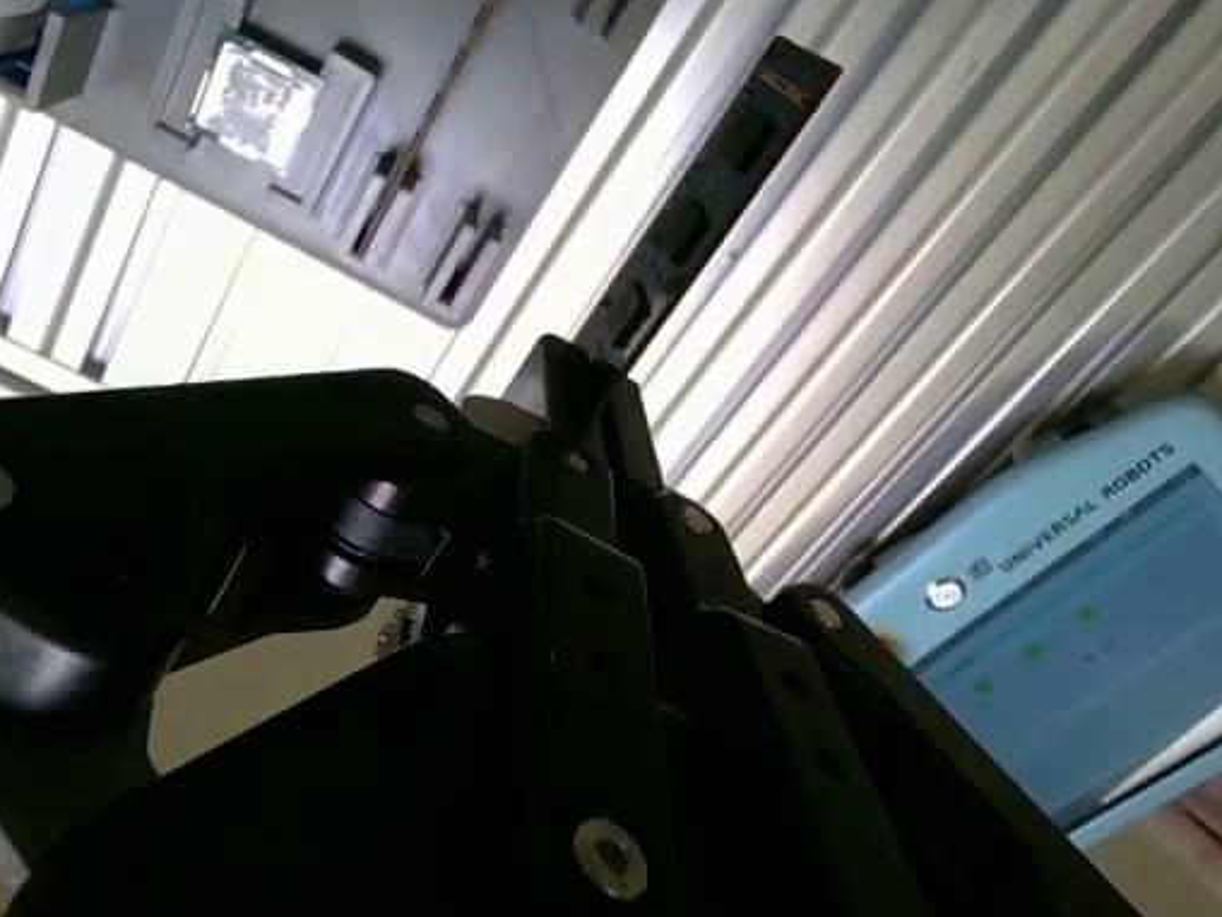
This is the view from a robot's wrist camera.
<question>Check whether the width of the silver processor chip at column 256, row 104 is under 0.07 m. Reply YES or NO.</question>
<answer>YES.</answer>
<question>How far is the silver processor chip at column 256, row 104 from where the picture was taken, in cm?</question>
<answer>32.4</answer>
